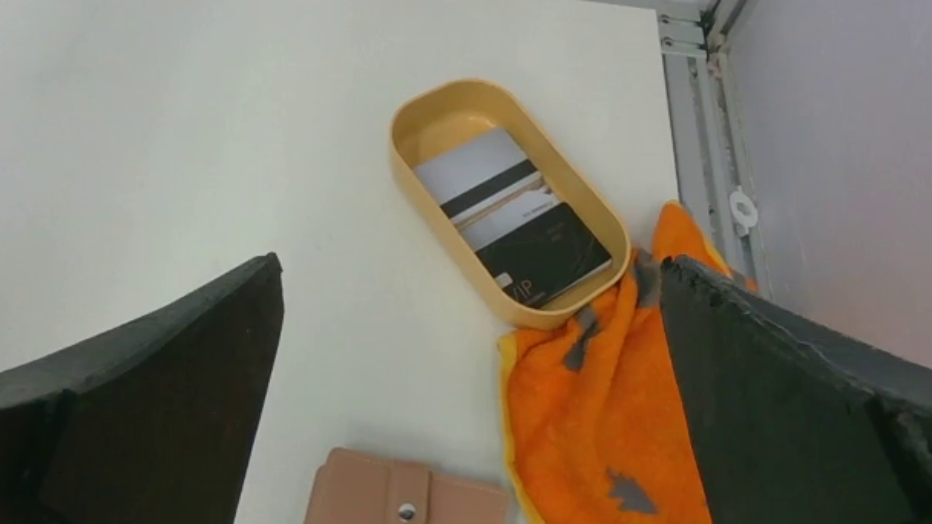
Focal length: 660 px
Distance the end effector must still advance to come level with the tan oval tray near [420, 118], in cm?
27.7 centimeters

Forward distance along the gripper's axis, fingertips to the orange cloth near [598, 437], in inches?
1.9 inches

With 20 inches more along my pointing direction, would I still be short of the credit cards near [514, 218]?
nope

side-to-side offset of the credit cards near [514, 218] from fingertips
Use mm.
28 millimeters to the right

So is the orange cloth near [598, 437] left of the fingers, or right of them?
right

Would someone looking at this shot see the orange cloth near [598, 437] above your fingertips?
nope

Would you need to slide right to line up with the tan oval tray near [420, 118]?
nope

